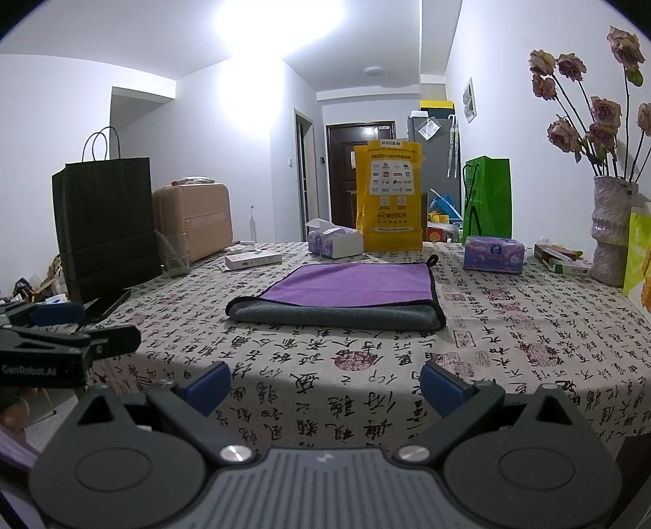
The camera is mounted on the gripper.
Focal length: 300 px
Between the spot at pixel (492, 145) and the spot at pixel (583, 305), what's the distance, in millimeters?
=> Close to 1787 millimeters.
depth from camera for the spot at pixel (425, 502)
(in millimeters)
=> Estimated at 41 millimeters.
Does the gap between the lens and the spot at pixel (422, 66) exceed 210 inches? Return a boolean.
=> false
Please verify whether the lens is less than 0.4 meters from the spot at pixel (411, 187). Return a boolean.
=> false
